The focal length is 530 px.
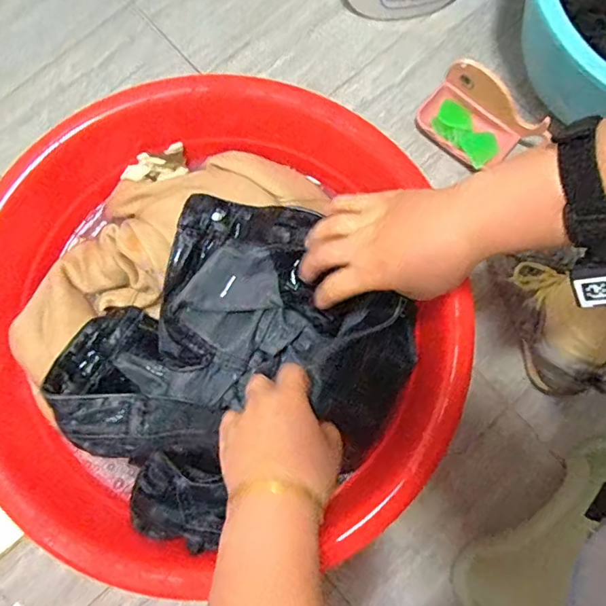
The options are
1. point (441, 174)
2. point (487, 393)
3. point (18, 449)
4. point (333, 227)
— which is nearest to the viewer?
point (333, 227)

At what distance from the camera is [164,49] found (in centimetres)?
72.2

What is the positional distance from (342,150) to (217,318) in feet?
0.69

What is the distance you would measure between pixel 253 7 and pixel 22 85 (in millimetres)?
335

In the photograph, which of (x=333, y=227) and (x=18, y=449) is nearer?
(x=333, y=227)

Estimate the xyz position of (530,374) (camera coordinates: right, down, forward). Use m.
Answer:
(0.269, 0.085, 0.627)

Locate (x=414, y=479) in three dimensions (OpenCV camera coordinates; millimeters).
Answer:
(96, 153, 459)

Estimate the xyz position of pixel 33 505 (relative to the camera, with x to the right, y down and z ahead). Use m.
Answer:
(-0.232, 0.175, 0.456)

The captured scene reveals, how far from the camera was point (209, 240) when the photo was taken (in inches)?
20.43

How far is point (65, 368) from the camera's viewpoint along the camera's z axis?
500 millimetres

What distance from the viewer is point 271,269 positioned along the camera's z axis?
50.5cm

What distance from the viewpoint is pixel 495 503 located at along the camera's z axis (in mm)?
622

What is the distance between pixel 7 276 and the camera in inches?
20.80

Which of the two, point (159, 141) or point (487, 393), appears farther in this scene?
point (487, 393)

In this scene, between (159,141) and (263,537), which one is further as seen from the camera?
(159,141)

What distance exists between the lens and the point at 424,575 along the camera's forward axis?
0.60 metres

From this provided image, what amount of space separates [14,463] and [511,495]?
530 mm

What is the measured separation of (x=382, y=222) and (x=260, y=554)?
0.24 m

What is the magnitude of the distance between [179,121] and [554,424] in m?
0.55

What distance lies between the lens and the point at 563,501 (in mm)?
583

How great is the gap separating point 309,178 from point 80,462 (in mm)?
379

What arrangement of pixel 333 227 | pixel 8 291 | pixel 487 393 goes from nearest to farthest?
1. pixel 333 227
2. pixel 8 291
3. pixel 487 393

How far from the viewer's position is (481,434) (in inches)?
25.16
